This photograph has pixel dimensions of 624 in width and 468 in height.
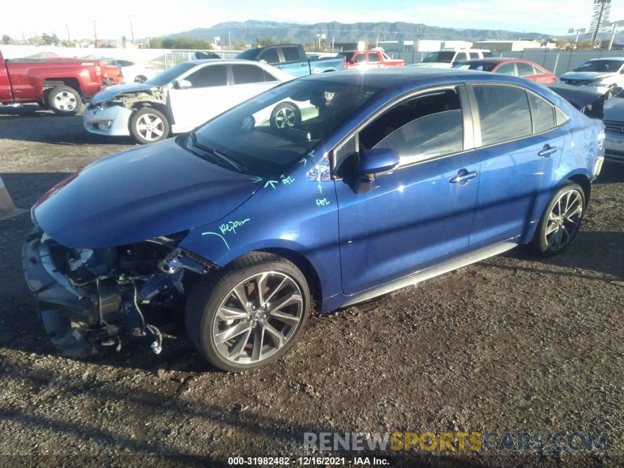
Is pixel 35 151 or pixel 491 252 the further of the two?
pixel 35 151

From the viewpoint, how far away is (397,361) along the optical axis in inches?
117

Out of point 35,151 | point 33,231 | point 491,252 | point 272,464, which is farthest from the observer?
point 35,151

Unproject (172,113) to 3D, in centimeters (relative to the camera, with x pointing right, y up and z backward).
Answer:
(-277, 239, -900)

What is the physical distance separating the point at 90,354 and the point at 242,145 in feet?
5.74

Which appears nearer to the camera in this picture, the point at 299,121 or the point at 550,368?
the point at 550,368

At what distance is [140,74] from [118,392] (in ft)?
64.8

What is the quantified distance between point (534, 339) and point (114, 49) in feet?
130

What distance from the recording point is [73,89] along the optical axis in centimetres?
1250

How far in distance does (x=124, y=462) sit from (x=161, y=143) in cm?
261

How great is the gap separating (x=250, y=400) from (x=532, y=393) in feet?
5.50

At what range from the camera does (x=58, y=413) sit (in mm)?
2498

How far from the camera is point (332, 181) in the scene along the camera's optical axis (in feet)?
9.58

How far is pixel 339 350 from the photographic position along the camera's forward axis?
3.07 m

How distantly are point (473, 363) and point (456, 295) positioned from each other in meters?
0.89

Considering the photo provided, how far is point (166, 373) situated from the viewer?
2.82 m

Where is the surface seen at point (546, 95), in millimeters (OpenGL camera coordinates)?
(2115, 1249, -4094)

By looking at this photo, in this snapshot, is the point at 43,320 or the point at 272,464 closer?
the point at 272,464

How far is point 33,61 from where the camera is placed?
472 inches

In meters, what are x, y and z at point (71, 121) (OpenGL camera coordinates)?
(-6.31, 2.95, -11.89)

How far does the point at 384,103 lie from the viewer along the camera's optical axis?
315 centimetres

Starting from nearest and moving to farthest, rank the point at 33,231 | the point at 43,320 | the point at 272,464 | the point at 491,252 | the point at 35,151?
the point at 272,464, the point at 43,320, the point at 33,231, the point at 491,252, the point at 35,151

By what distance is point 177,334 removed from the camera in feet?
10.3
